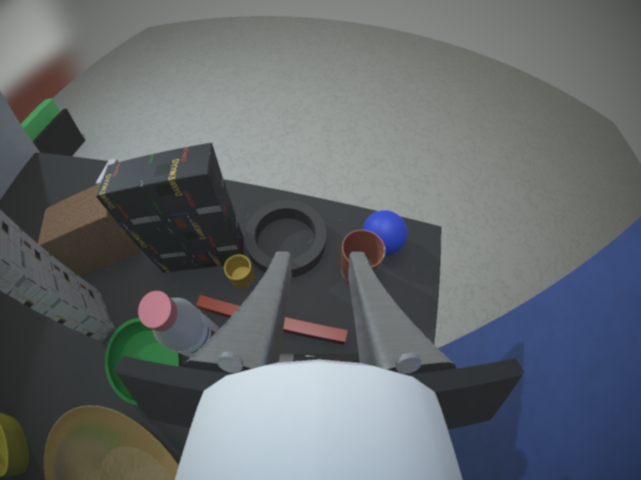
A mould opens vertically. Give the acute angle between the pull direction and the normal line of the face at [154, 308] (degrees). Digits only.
0
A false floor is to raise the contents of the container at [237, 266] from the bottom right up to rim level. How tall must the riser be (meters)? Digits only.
0.028
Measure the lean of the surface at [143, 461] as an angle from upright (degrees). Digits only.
90
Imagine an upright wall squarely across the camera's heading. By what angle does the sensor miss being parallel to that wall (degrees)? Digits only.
59
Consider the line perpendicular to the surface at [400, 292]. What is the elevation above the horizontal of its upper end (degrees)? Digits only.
90
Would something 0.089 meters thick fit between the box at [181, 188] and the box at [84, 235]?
No
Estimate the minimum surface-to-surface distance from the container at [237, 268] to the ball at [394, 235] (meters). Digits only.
0.139
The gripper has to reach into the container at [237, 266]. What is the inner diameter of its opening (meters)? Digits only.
0.029
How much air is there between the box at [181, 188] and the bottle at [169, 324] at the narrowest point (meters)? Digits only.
0.073
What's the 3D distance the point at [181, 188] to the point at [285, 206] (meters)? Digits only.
0.168
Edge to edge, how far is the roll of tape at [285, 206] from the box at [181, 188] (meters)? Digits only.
0.005
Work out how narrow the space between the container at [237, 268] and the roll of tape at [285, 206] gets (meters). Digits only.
0.006
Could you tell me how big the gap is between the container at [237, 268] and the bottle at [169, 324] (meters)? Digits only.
0.052
